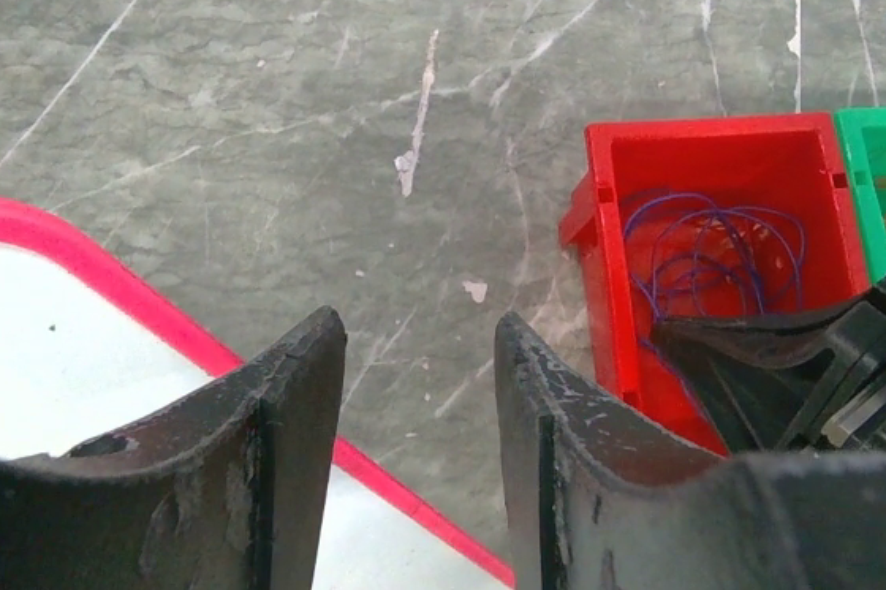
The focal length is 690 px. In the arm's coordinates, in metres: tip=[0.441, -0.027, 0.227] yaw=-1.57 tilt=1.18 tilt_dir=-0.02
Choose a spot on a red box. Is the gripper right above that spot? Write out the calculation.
Red box: pixel (752, 160)
Spot straight below the gripper: (407, 394)
Error right in the image ≈ 0.169 m
Error up in the image ≈ 0.115 m
Image right, in the arm's axes = (cos(yaw), sin(yaw)) = (cos(-1.57), sin(-1.57)) = (0.001, -1.000)
Image up, in the arm's axes = (-sin(yaw), cos(yaw)) = (1.000, 0.001)
Move = error right × image right + error up × image up = 0.169 × (0.001, -1.000) + 0.115 × (1.000, 0.001) = (0.115, -0.169) m
New position = tip + move = (0.441, -0.027) + (0.115, -0.169) = (0.556, -0.196) m
Distance to move = √(0.115² + (-0.169)²) = 0.204 m
Lined up (within 0.02 m)? 0.204 ≥ 0.02, so no
